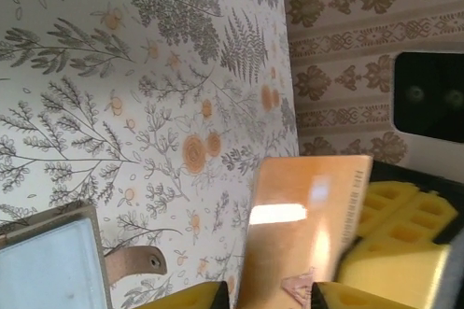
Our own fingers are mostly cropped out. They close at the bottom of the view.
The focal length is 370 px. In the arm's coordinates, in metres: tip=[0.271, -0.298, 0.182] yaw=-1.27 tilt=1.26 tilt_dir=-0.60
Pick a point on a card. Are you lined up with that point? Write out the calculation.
Card: at (303, 219)
Going straight down, the gripper lands at: (239, 296)
Gap right in the image ≈ 0.013 m
Gap up in the image ≈ 0.020 m
Image right, in the arm's axes = (cos(yaw), sin(yaw)) = (cos(-1.27), sin(-1.27)) = (0.296, -0.955)
Image up, in the arm's axes = (-sin(yaw), cos(yaw)) = (0.955, 0.296)
Move = gap right × image right + gap up × image up = 0.013 × (0.296, -0.955) + 0.020 × (0.955, 0.296) = (0.023, -0.006) m
New position = tip + move = (0.271, -0.298) + (0.023, -0.006) = (0.294, -0.304) m
Length of the move = √(0.023² + (-0.006)²) = 0.024 m
Lined up (within 0.02 m)? 0.024 ≥ 0.02, so no
